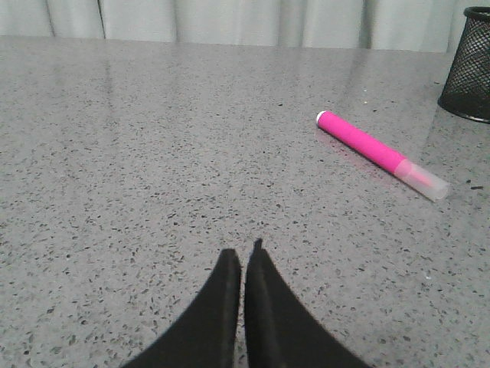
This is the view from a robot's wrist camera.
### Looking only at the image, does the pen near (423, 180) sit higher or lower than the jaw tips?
higher

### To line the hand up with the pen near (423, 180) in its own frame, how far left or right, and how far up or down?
right: 12.5 cm, then down: 2.8 cm

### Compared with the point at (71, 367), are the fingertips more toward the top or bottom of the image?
top

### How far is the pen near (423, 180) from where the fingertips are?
about 19.3 cm

